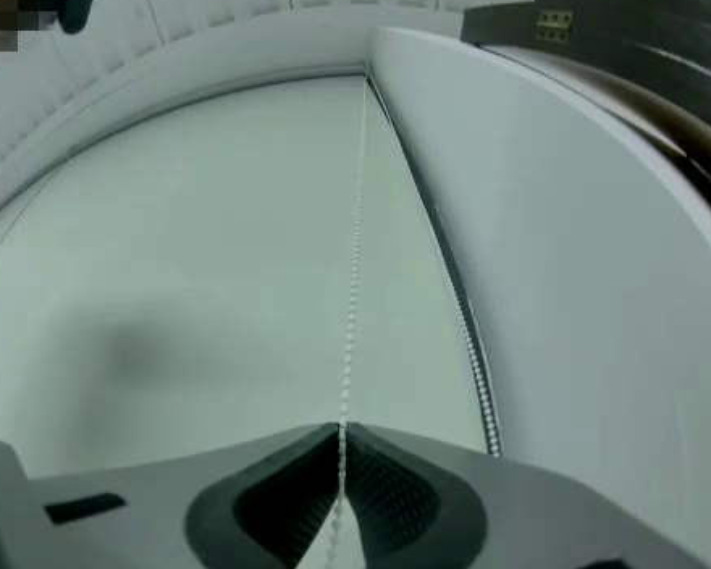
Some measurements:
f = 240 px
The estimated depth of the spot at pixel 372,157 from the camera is 457 mm.
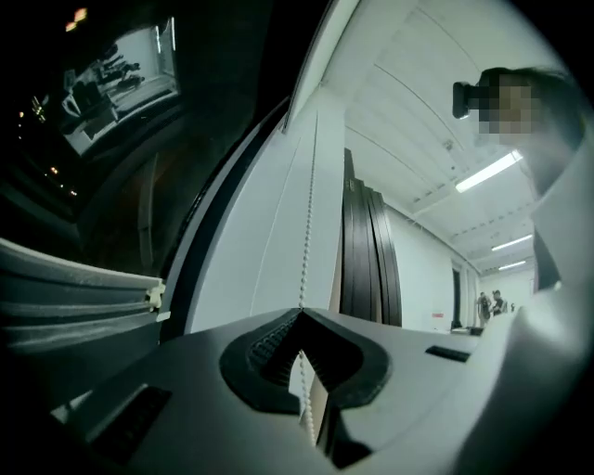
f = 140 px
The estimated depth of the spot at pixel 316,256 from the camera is 294 mm.
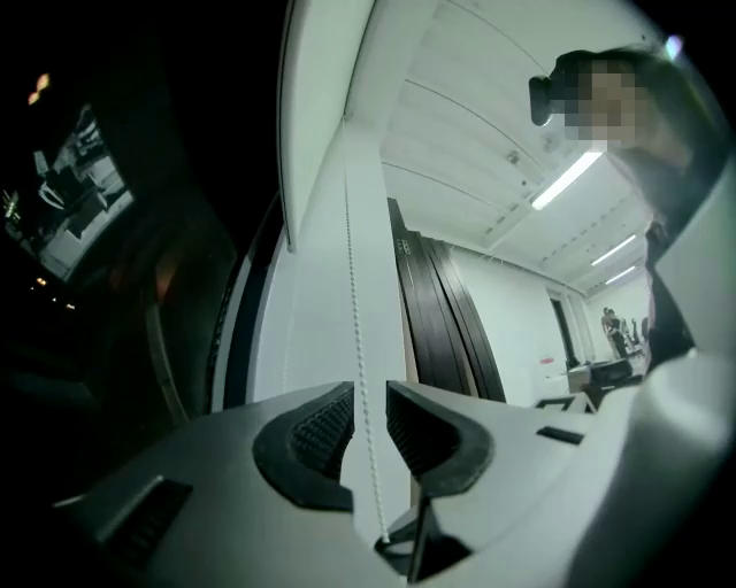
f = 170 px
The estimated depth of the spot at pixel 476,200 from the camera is 1654 mm.
